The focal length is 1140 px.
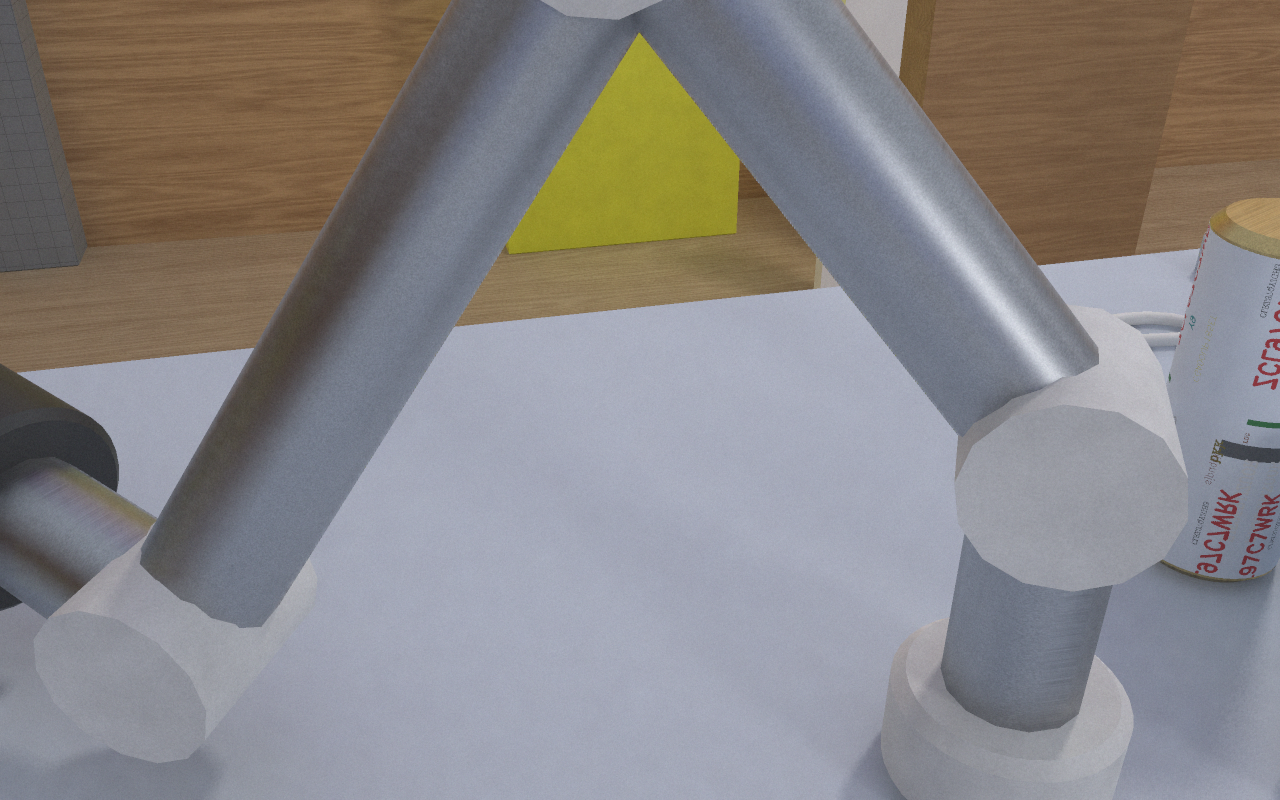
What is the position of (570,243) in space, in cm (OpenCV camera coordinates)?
(-16.2, -36.5, 266.0)

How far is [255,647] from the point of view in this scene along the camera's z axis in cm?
31.2

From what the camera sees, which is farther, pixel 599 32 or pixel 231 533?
pixel 231 533

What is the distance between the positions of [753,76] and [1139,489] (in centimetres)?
12.8

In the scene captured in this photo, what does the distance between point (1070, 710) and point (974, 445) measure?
9.8 centimetres

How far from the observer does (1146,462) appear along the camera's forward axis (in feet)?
0.842

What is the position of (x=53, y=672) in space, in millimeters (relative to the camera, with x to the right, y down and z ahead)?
(-156, 73, 304)

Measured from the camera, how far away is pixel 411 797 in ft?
1.106

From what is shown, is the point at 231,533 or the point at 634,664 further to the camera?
the point at 634,664

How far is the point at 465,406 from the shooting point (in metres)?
0.538

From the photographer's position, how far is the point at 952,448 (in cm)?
50.7

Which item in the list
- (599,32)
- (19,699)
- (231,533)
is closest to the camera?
(599,32)

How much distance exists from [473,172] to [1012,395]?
0.135 m

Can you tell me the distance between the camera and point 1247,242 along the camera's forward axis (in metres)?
0.369

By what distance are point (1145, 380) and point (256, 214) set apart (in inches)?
105.96

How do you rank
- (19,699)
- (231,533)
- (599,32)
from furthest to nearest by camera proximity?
(19,699) → (231,533) → (599,32)

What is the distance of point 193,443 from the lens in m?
0.508

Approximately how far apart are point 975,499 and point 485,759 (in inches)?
6.78

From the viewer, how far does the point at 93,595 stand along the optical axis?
0.963 ft

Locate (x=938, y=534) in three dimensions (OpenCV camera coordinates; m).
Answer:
(0.118, 0.053, 0.451)

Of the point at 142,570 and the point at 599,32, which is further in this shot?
the point at 142,570

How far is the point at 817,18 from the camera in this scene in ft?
0.811
